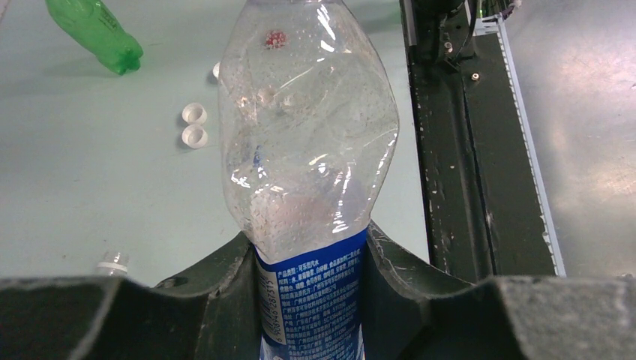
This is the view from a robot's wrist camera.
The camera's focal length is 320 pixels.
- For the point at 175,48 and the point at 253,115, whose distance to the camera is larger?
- the point at 175,48
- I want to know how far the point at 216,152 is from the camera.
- ~434 millimeters
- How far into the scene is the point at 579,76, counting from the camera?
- ~405 millimeters
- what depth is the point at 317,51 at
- ~87 millimeters
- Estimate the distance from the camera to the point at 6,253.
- ~424 millimeters
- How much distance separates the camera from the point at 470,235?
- ~355 millimeters
